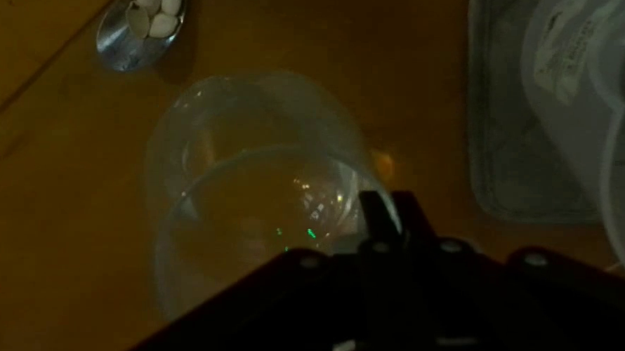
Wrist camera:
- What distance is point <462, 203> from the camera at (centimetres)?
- 31.4 cm from the camera.
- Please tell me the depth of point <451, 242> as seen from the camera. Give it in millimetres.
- 132 mm, roughly.
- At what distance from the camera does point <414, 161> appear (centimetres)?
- 30.2 cm or so.
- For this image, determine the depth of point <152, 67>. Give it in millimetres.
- I'd estimate 282 mm.
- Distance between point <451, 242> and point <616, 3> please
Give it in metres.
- Around 0.100 m.
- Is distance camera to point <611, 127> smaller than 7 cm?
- No
